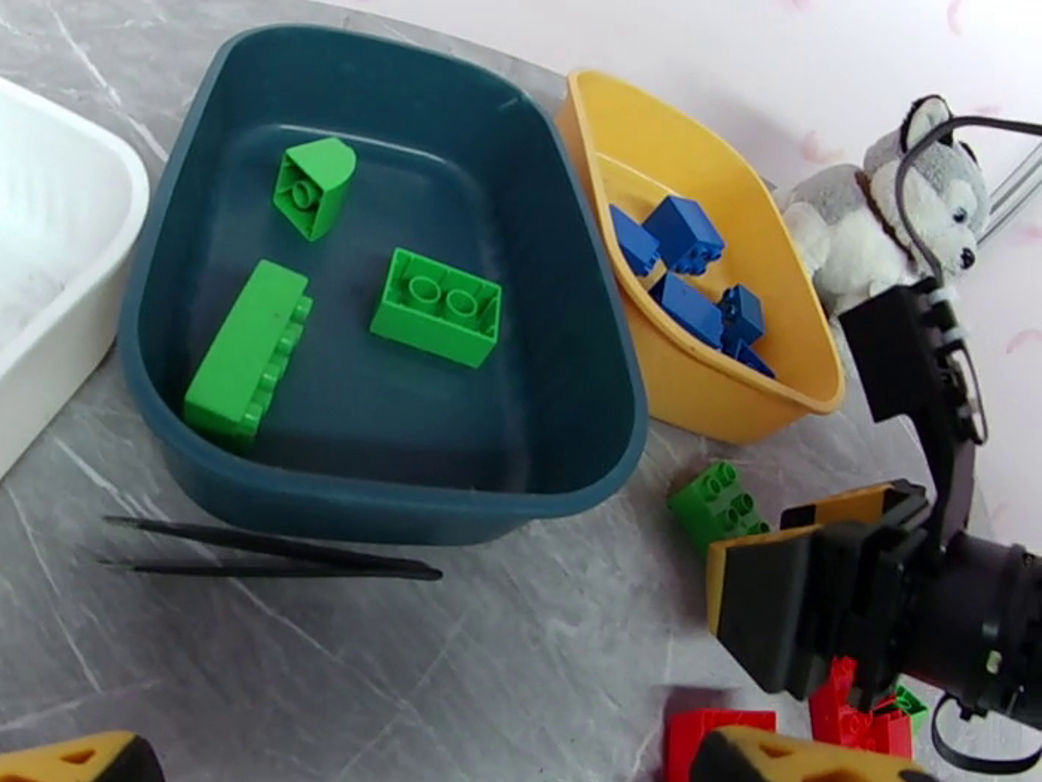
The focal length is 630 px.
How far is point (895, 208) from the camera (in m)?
0.301
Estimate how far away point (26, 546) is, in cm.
16.8
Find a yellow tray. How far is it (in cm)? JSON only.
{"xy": [639, 152], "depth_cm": 38.0}
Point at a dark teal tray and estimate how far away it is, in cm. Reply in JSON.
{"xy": [387, 443], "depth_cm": 23.0}
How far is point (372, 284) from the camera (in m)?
0.260
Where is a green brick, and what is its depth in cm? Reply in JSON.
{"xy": [437, 308], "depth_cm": 24.6}
